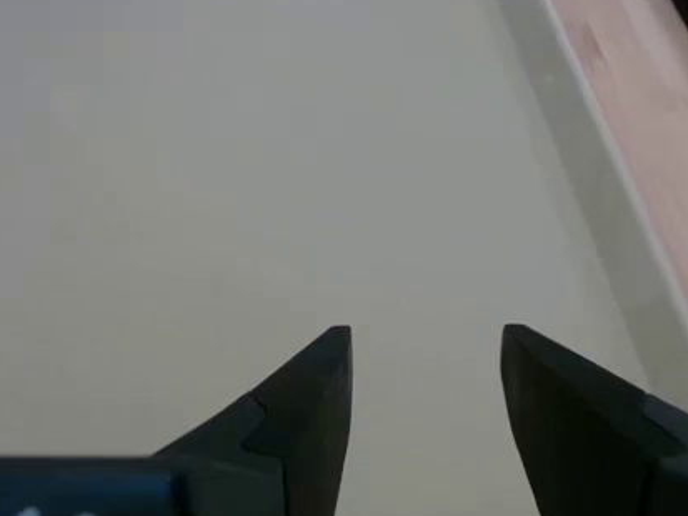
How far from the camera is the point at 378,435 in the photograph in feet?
0.624

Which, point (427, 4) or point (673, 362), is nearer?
point (673, 362)

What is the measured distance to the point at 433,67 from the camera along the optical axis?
0.283 m

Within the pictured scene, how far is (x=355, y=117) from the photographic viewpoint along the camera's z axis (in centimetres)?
25.1

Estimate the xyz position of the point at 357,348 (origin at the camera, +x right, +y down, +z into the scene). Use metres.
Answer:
(0.005, 0.034, 0.202)

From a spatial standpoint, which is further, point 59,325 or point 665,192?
point 665,192

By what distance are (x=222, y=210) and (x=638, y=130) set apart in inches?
10.16

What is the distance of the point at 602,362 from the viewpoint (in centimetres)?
23.1

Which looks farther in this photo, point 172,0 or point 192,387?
point 172,0

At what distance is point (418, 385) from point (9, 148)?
0.172 meters

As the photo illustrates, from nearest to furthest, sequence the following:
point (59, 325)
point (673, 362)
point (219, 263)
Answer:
point (59, 325)
point (219, 263)
point (673, 362)

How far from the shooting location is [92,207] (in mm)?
195

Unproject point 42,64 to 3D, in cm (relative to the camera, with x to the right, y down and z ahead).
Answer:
(-11.8, -7.6, 21.4)

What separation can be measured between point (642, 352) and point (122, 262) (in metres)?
0.223

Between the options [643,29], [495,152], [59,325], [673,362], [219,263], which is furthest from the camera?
[643,29]

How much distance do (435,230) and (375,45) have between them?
10.9cm

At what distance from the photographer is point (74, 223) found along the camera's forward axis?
0.191 metres

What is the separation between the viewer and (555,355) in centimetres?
8.7

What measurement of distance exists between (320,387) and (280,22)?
23.1cm

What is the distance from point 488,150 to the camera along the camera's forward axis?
0.269 meters

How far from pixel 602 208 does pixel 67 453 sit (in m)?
0.251

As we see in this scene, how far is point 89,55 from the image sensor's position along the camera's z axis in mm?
222

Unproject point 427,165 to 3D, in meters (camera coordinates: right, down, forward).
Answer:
(0.040, -0.044, 0.251)
